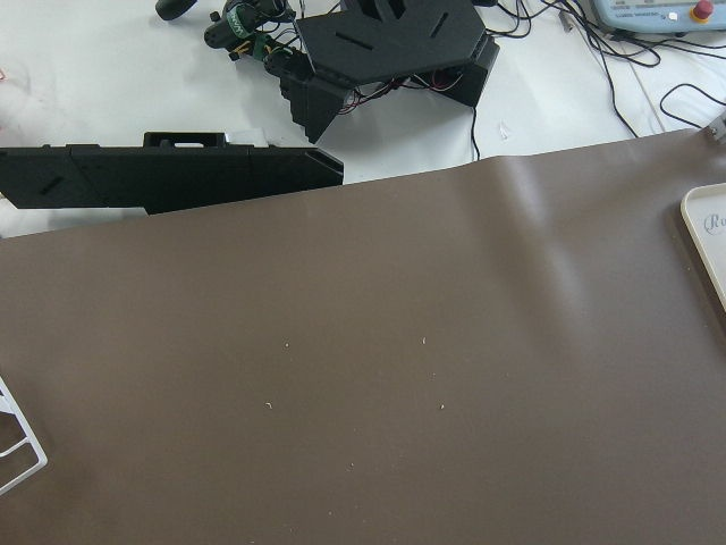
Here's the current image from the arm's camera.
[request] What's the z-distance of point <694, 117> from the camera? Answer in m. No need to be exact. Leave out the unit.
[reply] 0.87
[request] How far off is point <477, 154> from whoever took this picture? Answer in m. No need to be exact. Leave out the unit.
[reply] 0.79
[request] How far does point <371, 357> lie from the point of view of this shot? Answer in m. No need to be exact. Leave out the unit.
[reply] 0.56
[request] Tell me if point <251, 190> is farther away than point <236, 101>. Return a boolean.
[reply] false
